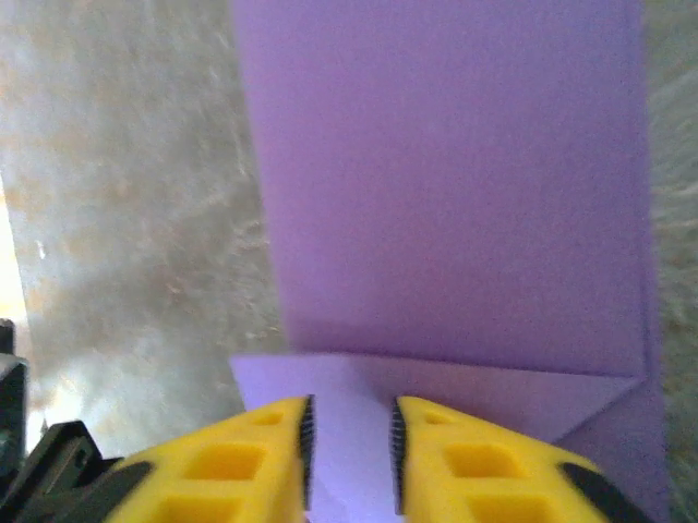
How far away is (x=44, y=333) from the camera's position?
1.486 feet

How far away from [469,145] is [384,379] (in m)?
0.061

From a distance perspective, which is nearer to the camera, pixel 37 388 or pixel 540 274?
pixel 540 274

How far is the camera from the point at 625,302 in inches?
2.74

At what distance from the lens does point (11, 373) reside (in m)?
0.097

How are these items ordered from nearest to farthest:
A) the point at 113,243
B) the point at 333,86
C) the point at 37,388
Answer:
1. the point at 333,86
2. the point at 113,243
3. the point at 37,388

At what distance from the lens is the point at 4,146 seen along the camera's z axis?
1.455ft

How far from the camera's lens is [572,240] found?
7.4 cm

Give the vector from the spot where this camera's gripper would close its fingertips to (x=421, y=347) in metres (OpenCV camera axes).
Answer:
(0.016, -0.014, 0.007)

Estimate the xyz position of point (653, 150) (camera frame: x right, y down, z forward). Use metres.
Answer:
(0.045, -0.016, 0.064)

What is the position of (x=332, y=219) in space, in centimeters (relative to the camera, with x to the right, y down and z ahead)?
(-0.6, -1.0, 11.5)

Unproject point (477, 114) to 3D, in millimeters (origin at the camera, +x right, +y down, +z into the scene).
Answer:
(24, -28, 82)

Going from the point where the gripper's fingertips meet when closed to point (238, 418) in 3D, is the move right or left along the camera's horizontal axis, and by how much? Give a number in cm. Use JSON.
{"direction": "left", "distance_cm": 2.2}

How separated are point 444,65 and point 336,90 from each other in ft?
0.102

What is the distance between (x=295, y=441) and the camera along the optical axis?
0.075 metres

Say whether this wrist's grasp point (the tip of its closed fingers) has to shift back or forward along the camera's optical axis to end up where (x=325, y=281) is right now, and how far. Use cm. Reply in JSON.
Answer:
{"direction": "forward", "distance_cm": 2.7}

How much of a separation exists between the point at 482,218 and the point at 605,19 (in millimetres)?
38

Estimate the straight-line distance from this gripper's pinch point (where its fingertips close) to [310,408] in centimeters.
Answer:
1.1

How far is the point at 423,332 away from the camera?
9.9cm

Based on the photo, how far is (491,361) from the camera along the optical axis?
0.290ft

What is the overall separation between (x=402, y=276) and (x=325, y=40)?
62mm

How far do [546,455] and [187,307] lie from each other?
0.161m

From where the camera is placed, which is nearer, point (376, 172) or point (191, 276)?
point (376, 172)

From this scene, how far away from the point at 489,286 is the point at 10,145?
0.515m

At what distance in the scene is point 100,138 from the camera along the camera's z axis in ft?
0.768

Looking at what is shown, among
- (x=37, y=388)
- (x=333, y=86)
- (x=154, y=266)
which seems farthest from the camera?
(x=37, y=388)

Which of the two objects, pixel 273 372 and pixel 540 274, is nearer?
pixel 540 274
